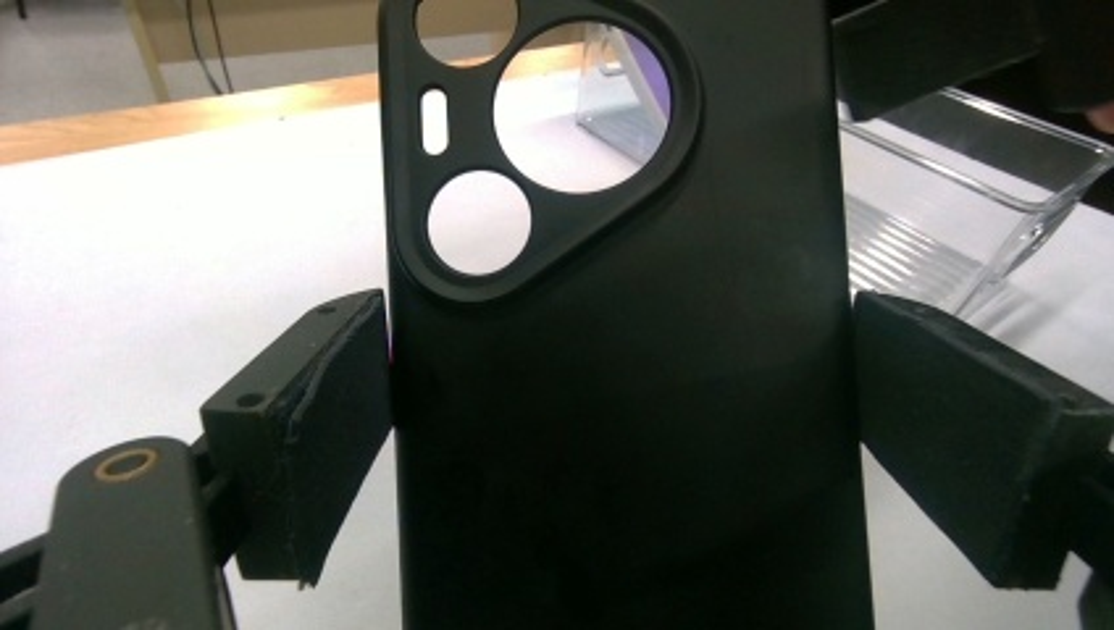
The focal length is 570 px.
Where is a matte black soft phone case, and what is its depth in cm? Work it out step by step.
Position in the image: (631, 489)
Opposite edges: (393, 322), (847, 305)
Size in the image = √((847 − 393)² + (322 − 305)²) = 454 px
Real size ≈ 6.7 cm
Depth = focal length × real size ÷ size in the image = 570 × 6.7 ÷ 454 = 8.4 cm
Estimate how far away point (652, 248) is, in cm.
8.3
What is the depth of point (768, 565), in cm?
7.8
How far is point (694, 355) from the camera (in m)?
0.081
